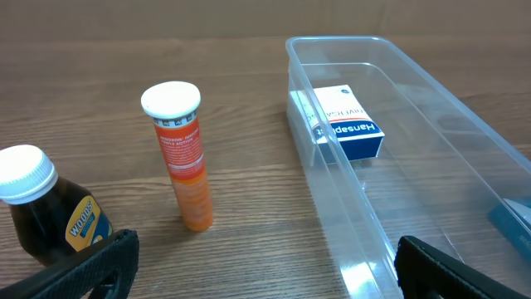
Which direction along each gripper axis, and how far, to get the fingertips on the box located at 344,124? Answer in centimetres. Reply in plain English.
The TCP reaches the box located at 344,124 after a tool-frame translation of 8.4 centimetres to the right, 3.1 centimetres down and 20.2 centimetres forward.

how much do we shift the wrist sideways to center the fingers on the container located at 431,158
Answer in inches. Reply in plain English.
In the left-right direction, the container located at 431,158 is displaced from the claw by 6.7 inches to the right.

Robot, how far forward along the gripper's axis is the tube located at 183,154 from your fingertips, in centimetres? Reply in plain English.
Counting only the direction the gripper points, the tube located at 183,154 is ahead of the jaw tips by 8.4 centimetres.

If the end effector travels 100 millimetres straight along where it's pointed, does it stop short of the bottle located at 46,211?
nope

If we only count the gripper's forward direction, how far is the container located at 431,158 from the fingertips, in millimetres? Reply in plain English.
In the gripper's forward direction, the gap from the tips to the container located at 431,158 measures 173 millimetres.

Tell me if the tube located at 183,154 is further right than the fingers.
nope

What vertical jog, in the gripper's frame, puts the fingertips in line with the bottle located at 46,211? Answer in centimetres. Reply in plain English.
The gripper's vertical error to the bottle located at 46,211, expressed in its own frame, is 3.1 centimetres down.

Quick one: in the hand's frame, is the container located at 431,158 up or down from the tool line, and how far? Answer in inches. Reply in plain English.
For the arm to point straight at the container located at 431,158, its up/down shift in gripper coordinates is 2.2 inches down.

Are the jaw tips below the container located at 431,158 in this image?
Yep.

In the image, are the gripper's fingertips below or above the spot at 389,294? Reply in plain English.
In the image, the gripper's fingertips are above the spot at 389,294.

